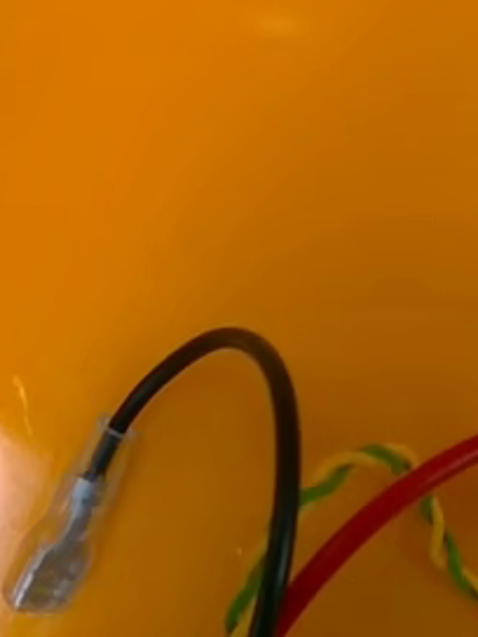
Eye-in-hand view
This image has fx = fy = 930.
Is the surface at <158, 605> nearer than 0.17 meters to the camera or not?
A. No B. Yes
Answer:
B
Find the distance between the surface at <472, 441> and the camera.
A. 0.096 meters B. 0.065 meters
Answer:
A
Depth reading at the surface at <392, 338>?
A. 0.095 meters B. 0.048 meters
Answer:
A
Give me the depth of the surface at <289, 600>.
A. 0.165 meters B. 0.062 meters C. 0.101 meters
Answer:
C
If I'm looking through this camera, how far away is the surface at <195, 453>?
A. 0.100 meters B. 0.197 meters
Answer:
A
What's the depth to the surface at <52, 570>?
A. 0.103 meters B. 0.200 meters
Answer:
A
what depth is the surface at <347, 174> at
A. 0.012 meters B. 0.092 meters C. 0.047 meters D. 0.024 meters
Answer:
B
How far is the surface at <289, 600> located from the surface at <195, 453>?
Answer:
0.020 meters
